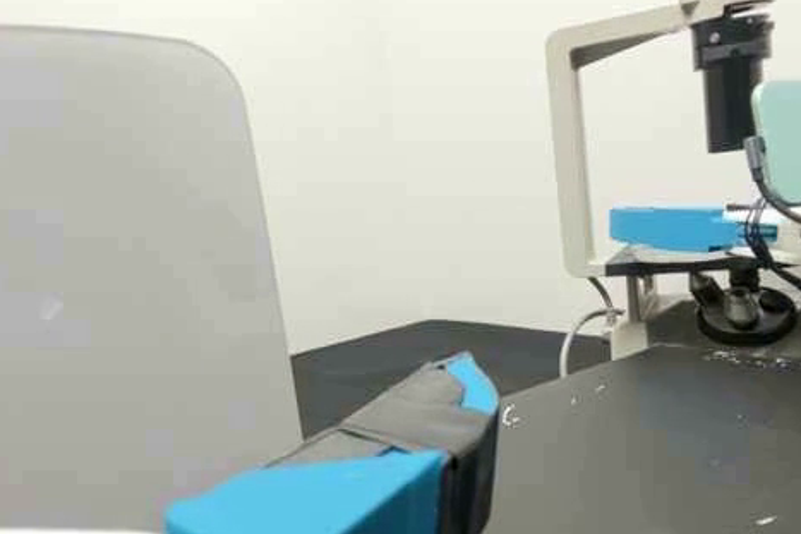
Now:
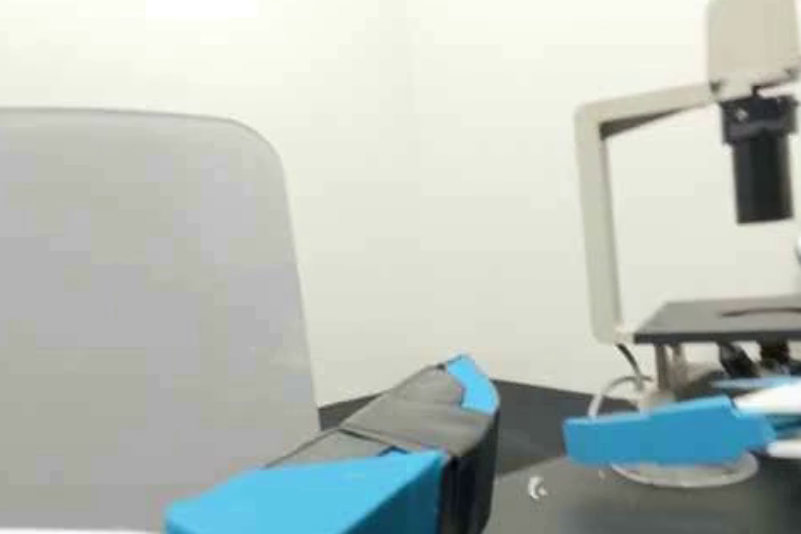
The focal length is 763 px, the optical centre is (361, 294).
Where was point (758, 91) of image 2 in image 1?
[731, 13]
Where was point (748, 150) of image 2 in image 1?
[721, 74]
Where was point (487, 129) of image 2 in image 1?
[459, 63]
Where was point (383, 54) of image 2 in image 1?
out of view
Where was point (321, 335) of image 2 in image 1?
[297, 279]
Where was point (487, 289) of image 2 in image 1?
[462, 227]
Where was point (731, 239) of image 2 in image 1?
[703, 167]
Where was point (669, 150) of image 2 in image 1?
[641, 79]
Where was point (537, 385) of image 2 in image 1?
[513, 321]
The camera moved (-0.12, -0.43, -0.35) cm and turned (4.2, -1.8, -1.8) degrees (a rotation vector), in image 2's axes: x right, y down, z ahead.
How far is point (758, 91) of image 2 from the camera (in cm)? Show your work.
Match in image 1: (731, 13)
Lens distortion: small
Corrected for the turn = (731, 13) rotated by (-4.2, 1.8, 1.8) degrees = (760, 83)
Disparity in y = 83 − 91 = -8 px, too small to triangulate
Depth ≈ 52.1 cm
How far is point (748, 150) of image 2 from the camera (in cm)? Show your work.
Match in image 1: (721, 74)
Lens distortion: small
Corrected for the turn = (721, 74) rotated by (-4.2, 1.8, 1.8) degrees = (750, 142)
Disparity in y = 142 − 150 = -8 px, too small to triangulate
Depth ≈ 52.3 cm
